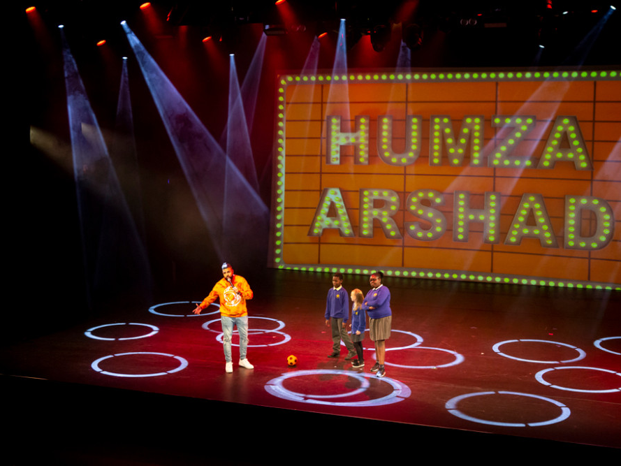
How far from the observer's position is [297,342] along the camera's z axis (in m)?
9.85

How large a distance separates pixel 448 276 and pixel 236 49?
7.76 m

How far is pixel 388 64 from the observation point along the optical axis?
15559mm

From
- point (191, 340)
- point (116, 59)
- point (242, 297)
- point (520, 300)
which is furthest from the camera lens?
point (116, 59)

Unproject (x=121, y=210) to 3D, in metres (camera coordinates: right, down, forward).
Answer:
(-4.49, -0.53, 15.22)

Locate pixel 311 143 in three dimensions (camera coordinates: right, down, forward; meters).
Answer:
(0.04, -2.28, 16.31)

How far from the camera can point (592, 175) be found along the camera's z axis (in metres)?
14.4

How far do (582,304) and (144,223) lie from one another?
10187 mm

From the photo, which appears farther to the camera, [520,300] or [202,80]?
[202,80]

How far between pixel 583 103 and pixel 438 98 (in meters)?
3.23

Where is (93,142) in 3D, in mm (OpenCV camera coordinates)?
(-5010, -2101, 14843)

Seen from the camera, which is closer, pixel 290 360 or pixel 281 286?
pixel 290 360

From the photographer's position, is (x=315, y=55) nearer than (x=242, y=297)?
No

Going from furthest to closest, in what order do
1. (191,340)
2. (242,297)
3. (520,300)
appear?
1. (520,300)
2. (191,340)
3. (242,297)

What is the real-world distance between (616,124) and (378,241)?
6.00 m

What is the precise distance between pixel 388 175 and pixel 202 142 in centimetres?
494

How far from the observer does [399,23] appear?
44.8 ft

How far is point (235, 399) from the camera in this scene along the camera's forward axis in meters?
7.10

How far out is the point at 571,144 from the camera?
14.4 meters

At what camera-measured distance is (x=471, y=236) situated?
15329 millimetres

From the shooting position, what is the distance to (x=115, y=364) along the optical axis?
8610 mm

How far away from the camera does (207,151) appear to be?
55.3 ft

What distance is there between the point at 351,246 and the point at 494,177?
153 inches
